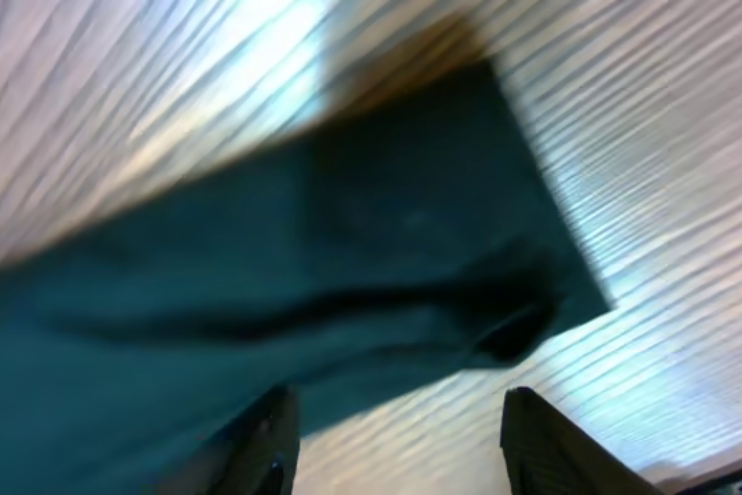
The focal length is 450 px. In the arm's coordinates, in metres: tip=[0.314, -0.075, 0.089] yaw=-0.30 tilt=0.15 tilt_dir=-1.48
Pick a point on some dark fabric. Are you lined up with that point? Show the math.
Dark fabric: pixel (359, 267)
Spot straight below the gripper: (387, 205)
Offset right in the picture ≈ -0.012 m
Offset up in the picture ≈ -0.028 m
Picture right, in the arm's axes = (cos(yaw), sin(yaw)) = (cos(-0.30), sin(-0.30)) = (0.955, -0.296)
Picture up, in the arm's axes = (-sin(yaw), cos(yaw)) = (0.296, 0.955)
Move = offset right × picture right + offset up × picture up = -0.012 × (0.955, -0.296) + (-0.028) × (0.296, 0.955) = (-0.020, -0.023) m
Goal = tip + move = (0.314, -0.075) + (-0.020, -0.023) = (0.294, -0.098) m
Length of the move = √((-0.020)² + (-0.023)²) = 0.030 m
Lined up (within 0.02 m)? 0.030 ≥ 0.02, so no
